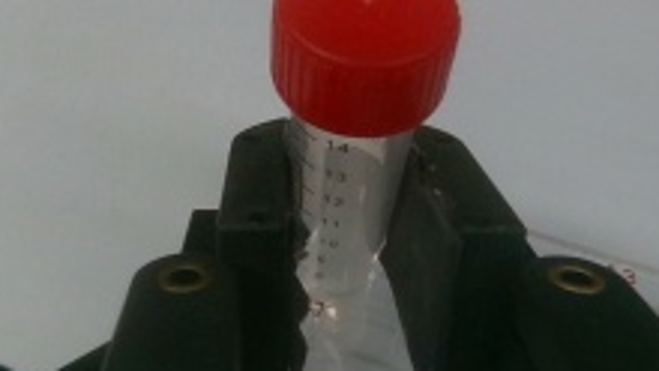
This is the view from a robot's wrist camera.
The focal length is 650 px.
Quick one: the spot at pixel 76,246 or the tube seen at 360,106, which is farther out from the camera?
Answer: the spot at pixel 76,246
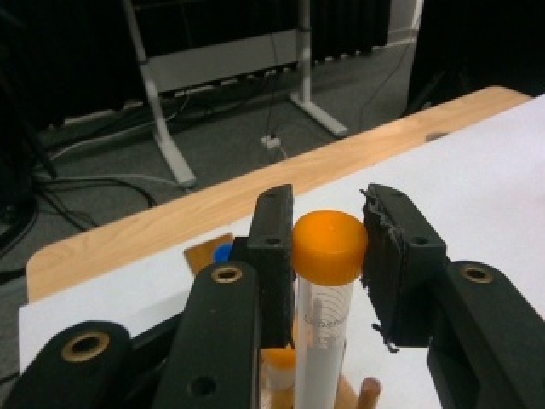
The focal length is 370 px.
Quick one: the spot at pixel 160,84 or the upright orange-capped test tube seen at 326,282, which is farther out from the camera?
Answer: the spot at pixel 160,84
